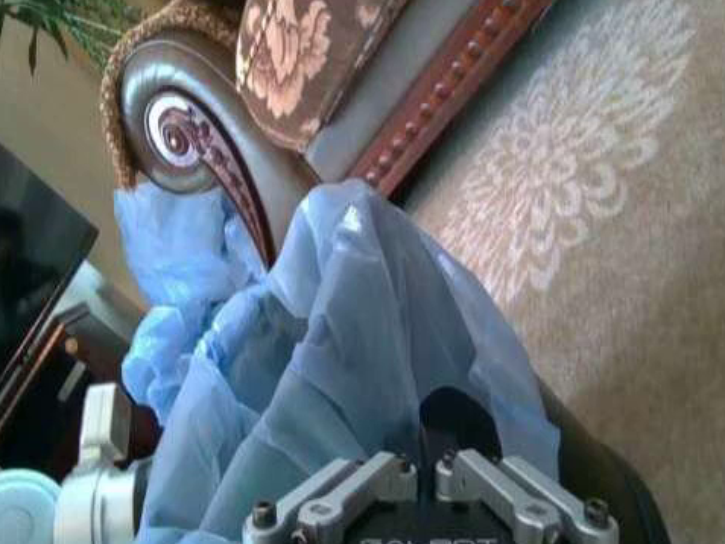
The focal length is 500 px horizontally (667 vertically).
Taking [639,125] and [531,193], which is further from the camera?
[531,193]

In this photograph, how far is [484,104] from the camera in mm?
1043

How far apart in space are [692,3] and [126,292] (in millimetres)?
2435

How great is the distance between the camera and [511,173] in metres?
0.777

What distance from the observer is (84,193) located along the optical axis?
2317mm

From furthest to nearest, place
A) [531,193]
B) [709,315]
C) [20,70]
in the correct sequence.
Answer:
1. [20,70]
2. [531,193]
3. [709,315]

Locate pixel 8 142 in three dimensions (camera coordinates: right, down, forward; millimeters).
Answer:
(-1515, -418, 2184)

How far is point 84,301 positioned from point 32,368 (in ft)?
0.978

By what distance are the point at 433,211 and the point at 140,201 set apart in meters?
1.040

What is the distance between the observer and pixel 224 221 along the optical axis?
5.100 ft

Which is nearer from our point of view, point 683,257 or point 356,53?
point 683,257

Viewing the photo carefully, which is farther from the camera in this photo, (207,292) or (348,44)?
(207,292)

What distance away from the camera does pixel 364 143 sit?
3.212 ft

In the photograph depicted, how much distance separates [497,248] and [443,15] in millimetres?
329

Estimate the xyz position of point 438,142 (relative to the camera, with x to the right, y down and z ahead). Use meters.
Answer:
(0.183, -0.232, 1.175)

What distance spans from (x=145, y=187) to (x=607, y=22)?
1.362 m

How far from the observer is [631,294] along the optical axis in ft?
1.455

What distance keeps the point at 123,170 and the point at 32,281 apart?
139.7cm

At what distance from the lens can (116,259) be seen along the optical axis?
7.844 feet

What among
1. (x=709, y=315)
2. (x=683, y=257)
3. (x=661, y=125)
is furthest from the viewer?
(x=661, y=125)

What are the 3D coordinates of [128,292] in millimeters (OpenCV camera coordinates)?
(-1131, 75, 2444)

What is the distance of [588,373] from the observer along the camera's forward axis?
1.446 feet

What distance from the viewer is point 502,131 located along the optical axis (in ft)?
2.941
